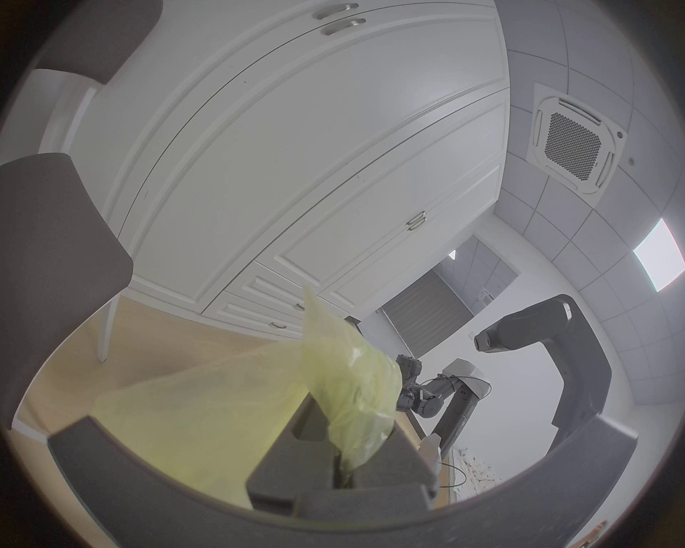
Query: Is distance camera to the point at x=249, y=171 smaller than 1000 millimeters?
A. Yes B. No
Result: A
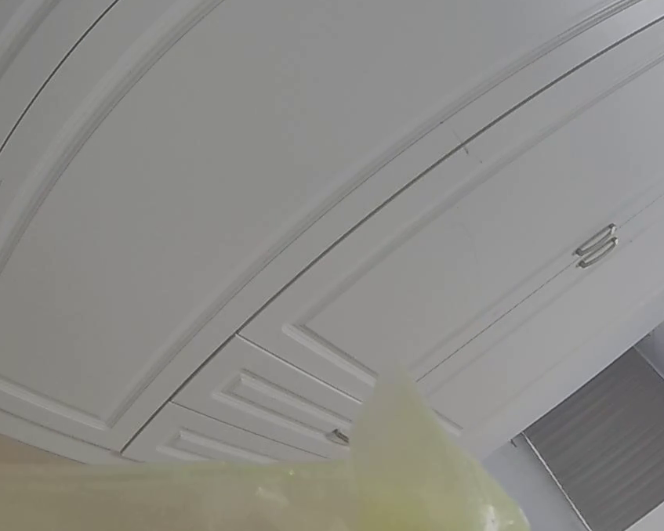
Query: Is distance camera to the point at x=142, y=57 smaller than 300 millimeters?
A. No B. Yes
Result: A
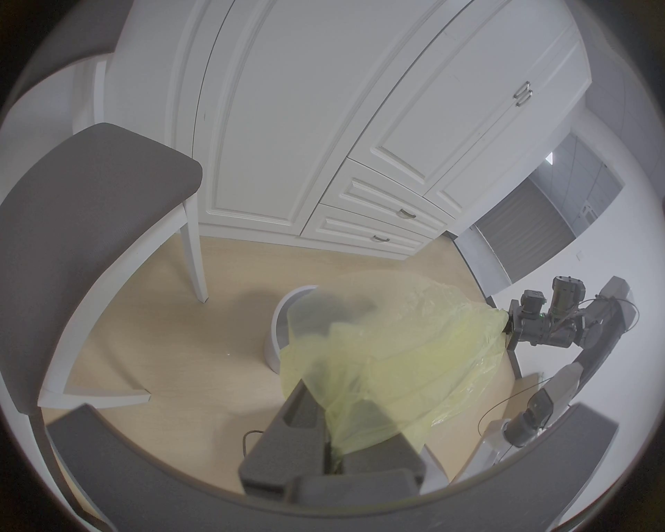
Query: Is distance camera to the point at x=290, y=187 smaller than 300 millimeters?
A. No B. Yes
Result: A
